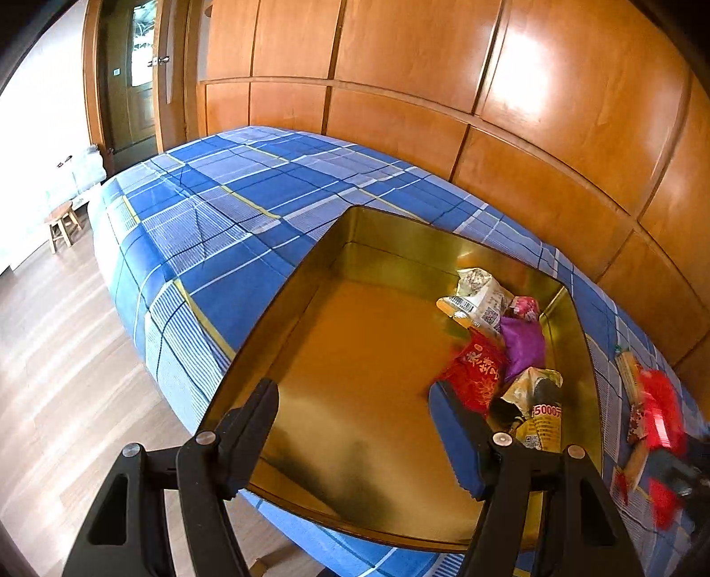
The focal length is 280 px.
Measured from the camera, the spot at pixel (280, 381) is 19 centimeters away.
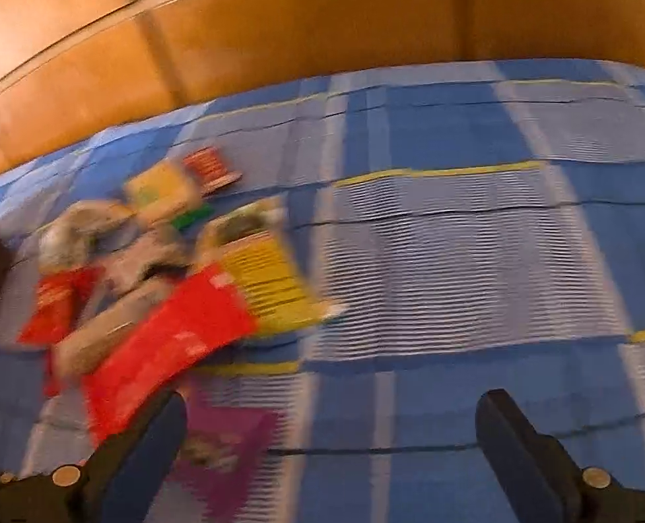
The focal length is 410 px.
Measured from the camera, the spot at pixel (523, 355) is 17 centimeters away.
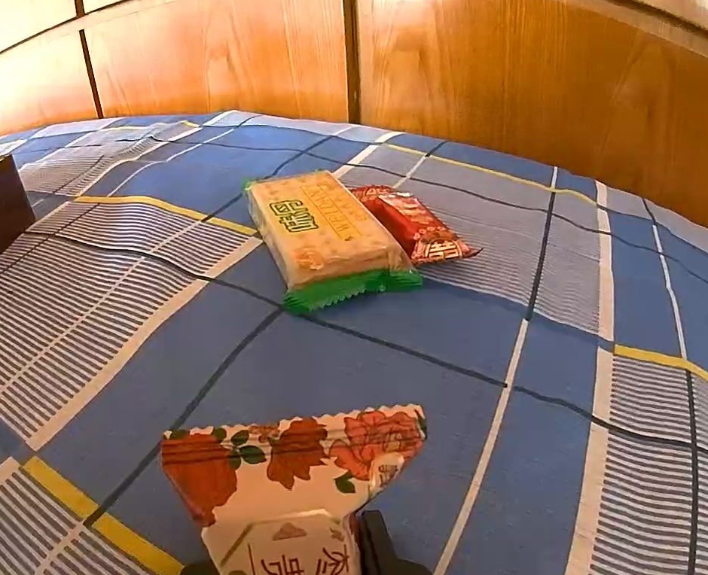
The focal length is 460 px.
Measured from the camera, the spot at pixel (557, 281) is 21 centimeters away.
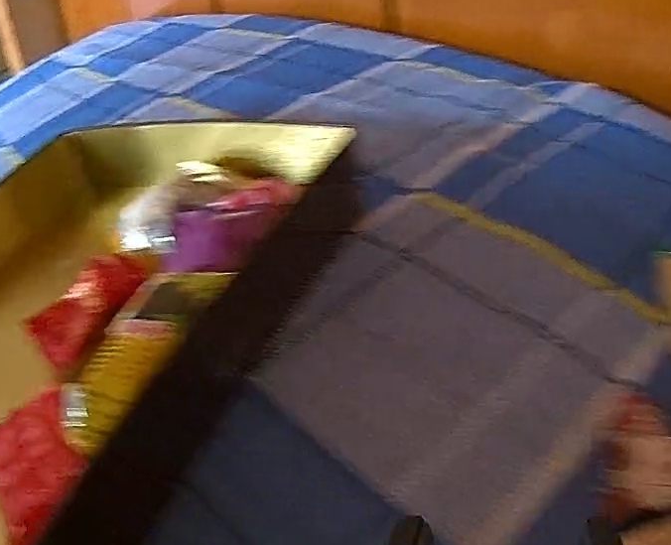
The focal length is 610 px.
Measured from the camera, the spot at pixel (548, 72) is 52 centimeters away.
